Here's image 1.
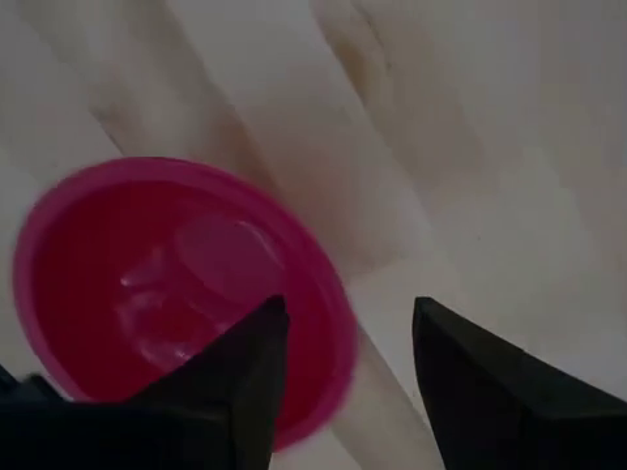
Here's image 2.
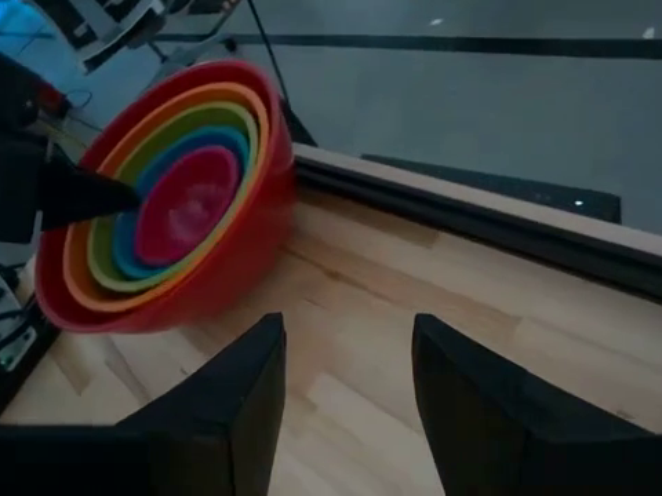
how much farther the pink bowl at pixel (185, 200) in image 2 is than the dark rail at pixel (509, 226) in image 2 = 0.121 meters
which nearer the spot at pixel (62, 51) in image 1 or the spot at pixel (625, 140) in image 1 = the spot at pixel (625, 140) in image 1
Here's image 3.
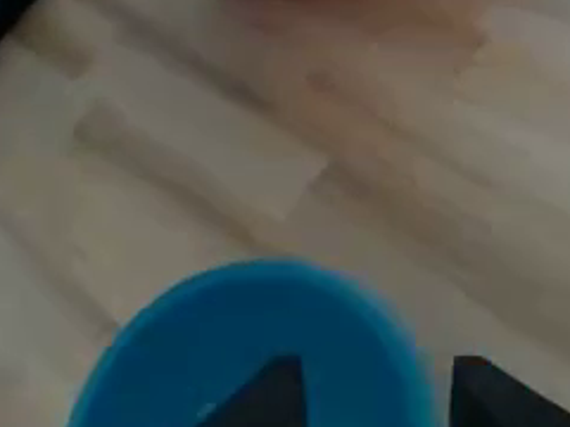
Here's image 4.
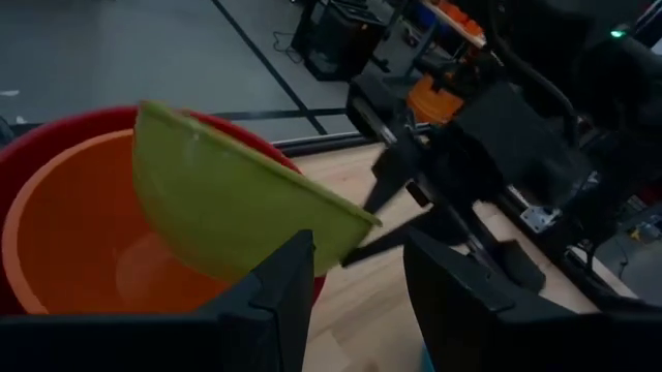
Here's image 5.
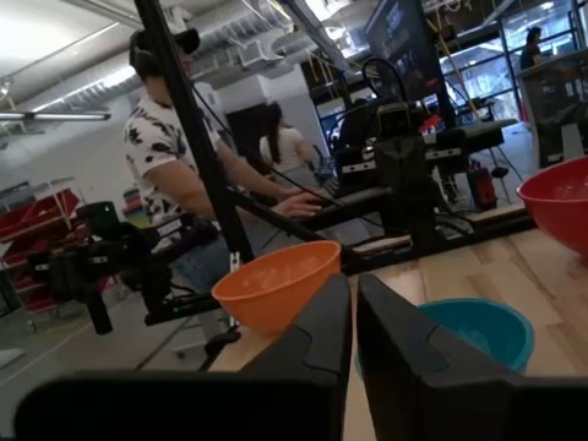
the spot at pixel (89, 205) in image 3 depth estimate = 0.459 meters
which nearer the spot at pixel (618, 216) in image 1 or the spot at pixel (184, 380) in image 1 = the spot at pixel (184, 380) in image 1
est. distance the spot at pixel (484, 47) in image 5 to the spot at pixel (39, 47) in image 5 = 4.809 meters
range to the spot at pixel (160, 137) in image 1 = 0.163 meters
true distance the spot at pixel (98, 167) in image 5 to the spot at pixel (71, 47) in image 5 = 1.440 meters
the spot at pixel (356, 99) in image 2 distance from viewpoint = 1.815 meters
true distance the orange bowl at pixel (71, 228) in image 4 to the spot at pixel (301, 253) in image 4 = 0.262 meters
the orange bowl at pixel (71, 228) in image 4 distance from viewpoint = 0.258 meters
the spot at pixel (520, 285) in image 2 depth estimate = 0.289 meters
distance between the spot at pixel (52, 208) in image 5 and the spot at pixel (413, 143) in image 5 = 4.826 meters
